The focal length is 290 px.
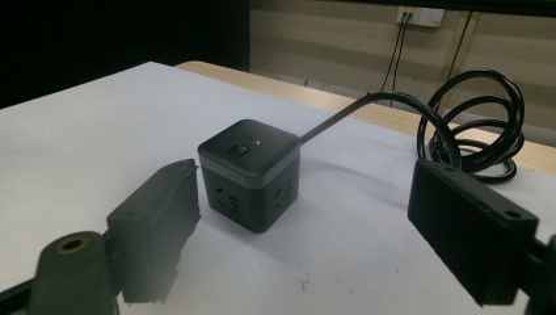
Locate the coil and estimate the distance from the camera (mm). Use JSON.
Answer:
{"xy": [479, 124], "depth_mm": 285}

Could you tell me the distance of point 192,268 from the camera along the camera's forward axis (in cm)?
19.2

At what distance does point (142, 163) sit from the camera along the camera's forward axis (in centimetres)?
28.7

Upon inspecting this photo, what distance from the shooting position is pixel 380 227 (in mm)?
219

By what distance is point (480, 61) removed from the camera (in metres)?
1.161

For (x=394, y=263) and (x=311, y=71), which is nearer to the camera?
(x=394, y=263)

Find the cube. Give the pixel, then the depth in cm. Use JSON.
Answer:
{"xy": [249, 172], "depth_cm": 18.5}

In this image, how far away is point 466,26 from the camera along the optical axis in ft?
3.717

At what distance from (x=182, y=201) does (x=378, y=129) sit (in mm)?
296

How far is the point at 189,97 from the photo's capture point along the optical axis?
414 millimetres

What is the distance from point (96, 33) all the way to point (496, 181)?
85.9 cm

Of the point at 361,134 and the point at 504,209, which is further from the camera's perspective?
the point at 361,134

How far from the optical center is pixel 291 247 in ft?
0.672

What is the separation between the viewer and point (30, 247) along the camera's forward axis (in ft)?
0.674

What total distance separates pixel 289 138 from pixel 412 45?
129.2 centimetres

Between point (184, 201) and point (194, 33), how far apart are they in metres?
1.026

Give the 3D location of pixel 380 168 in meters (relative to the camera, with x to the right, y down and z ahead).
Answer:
(0.101, 0.011, 0.278)

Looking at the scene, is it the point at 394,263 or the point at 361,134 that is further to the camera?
the point at 361,134

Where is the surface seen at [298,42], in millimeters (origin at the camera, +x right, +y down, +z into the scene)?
(111, -614, 1526)
